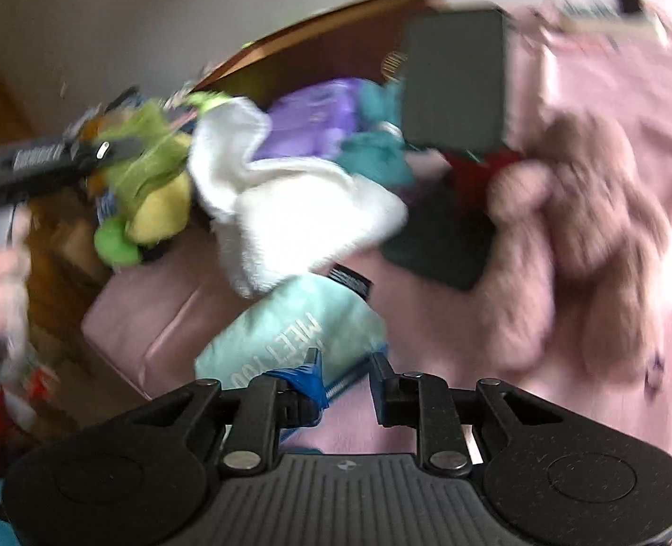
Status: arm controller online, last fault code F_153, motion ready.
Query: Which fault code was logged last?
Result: Fault code F_153
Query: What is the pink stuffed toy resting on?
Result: The stuffed toy is resting on a pink padded surface.
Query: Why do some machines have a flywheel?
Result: A flywheel stores rotational energy and helps keep the machine's speed steady.
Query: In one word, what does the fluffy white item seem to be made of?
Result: Fabric
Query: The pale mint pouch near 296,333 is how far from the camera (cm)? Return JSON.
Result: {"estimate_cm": 16.6}
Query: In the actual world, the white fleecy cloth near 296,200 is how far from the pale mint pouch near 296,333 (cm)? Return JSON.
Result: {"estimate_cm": 7.7}
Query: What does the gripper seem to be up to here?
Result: It seems to be picking up or handling a pale mint item with white lettering from a cluttered pink surface.
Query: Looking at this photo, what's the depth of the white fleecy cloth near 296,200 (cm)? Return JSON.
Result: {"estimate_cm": 19.8}
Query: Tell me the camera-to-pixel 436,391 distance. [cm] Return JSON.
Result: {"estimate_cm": 8.4}
